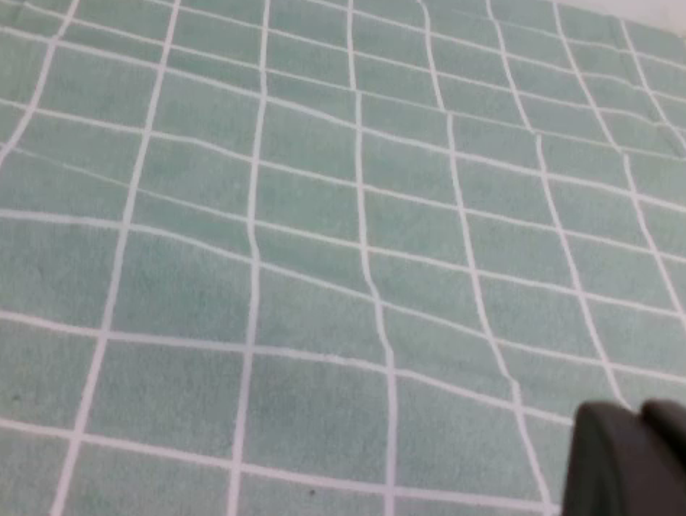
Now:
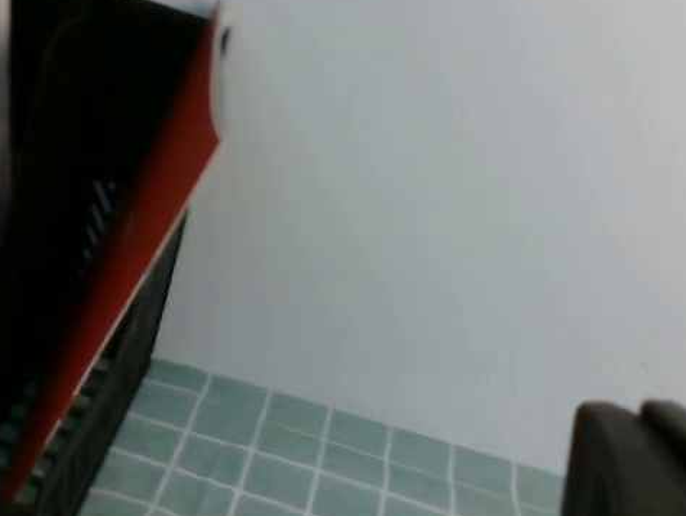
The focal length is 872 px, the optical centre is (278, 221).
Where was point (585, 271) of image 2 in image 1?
out of view
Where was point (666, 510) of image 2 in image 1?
on the gripper
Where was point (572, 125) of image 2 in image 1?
out of view
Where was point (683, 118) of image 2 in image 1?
out of view
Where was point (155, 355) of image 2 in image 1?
out of view
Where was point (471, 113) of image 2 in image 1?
out of view
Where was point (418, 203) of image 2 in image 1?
out of view
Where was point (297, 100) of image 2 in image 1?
out of view
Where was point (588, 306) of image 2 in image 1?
out of view
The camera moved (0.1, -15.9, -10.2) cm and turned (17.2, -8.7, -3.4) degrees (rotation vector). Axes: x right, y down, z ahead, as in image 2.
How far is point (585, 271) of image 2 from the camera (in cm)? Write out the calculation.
Same point in image 1: out of view, so can't triangulate
Estimated depth ≈ 57.1 cm
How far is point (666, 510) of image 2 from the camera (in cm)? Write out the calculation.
Same point in image 1: it moves with the camera, so can't triangulate
Estimated depth ≈ 8.5 cm
